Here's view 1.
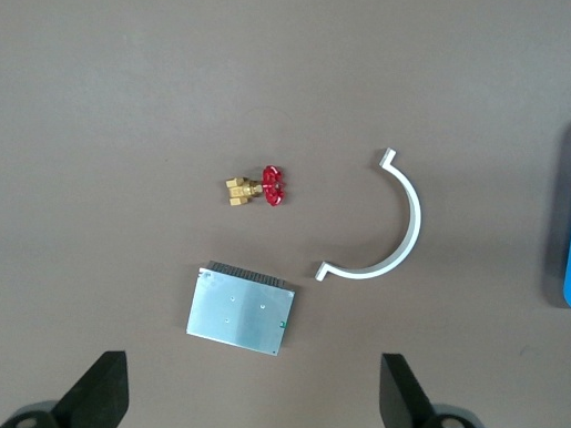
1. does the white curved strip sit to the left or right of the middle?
right
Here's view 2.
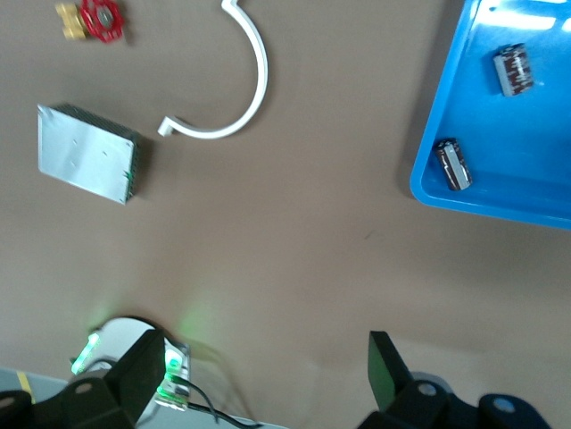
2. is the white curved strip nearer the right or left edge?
left
